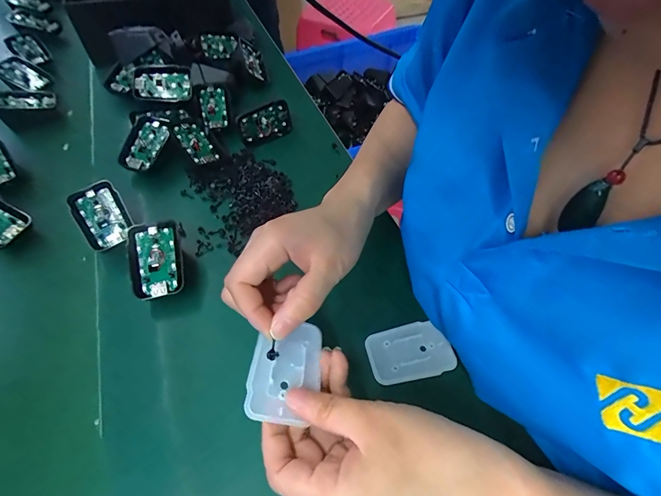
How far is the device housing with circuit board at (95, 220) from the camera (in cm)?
33.9
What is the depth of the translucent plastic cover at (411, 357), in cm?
29.0
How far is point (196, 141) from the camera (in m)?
0.404
